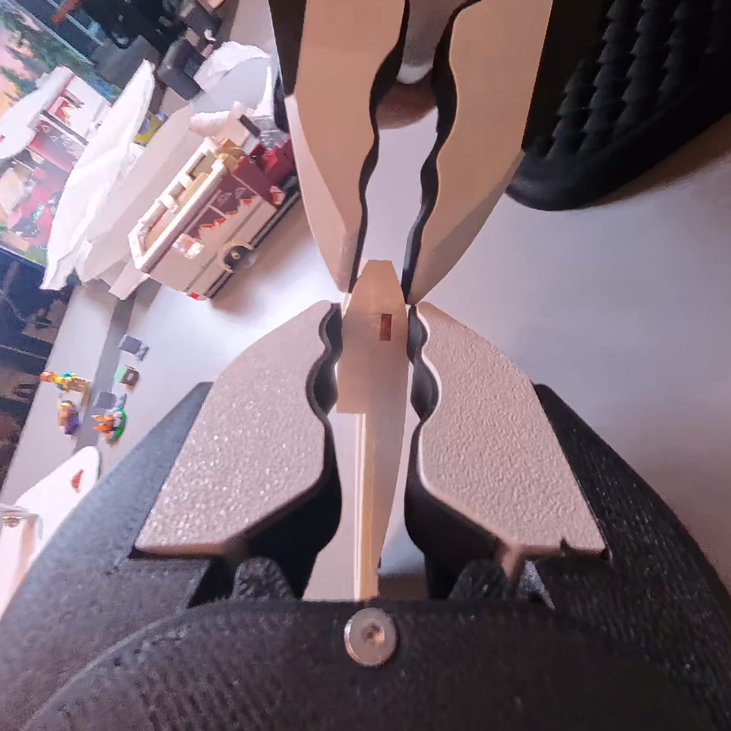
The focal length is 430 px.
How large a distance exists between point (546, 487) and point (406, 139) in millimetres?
317

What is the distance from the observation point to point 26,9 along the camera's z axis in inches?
137.15

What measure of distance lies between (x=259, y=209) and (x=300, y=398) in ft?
1.061

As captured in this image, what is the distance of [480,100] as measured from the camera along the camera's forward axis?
0.383ft

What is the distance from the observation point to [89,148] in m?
0.434

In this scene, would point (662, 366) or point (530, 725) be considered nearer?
point (530, 725)

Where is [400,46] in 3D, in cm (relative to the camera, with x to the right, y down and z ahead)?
(1.0, -8.9, 11.5)

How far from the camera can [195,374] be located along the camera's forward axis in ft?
1.243

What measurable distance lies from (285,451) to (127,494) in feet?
0.084

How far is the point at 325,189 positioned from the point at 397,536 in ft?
0.556

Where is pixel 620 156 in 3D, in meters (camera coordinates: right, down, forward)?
(0.126, -0.103, 0.205)

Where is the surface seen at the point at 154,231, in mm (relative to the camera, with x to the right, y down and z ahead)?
(-190, -123, 390)

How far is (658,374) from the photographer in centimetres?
17.9

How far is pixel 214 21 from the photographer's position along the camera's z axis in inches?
31.56

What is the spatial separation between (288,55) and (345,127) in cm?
2.3

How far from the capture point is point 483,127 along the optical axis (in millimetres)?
118

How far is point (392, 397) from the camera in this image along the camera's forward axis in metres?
0.135

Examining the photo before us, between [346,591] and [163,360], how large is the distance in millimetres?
288

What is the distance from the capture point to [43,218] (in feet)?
1.841

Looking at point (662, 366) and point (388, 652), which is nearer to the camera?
point (388, 652)
